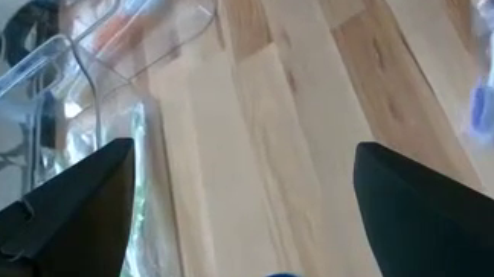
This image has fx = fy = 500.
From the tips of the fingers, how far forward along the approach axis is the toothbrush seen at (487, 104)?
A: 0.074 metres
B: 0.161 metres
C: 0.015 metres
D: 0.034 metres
B
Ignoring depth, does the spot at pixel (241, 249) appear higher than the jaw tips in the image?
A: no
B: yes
A
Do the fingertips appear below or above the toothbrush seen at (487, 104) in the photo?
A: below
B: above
A
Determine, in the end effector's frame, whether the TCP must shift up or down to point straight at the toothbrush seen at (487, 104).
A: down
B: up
A
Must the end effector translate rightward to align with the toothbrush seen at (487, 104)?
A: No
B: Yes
B
